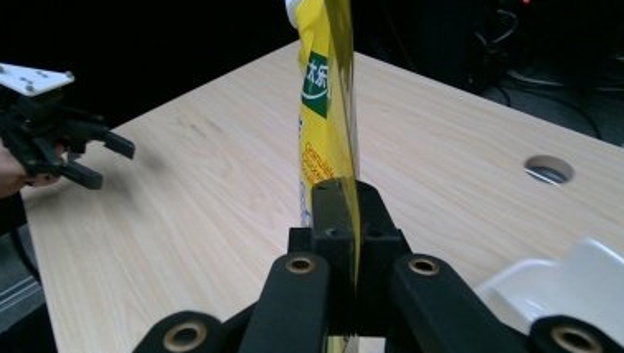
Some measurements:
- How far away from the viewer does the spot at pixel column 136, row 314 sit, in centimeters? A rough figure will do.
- Estimated at 35 centimeters.
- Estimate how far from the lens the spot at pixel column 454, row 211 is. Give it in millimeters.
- 390 millimeters or so.
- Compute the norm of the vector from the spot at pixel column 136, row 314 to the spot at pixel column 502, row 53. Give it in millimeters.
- approx 1747 millimeters
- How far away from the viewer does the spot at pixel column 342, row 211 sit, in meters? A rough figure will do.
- Close to 0.09 meters.
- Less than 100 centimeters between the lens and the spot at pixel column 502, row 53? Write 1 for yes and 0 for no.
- 0
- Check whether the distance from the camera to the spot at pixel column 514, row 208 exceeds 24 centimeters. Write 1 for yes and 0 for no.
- 1
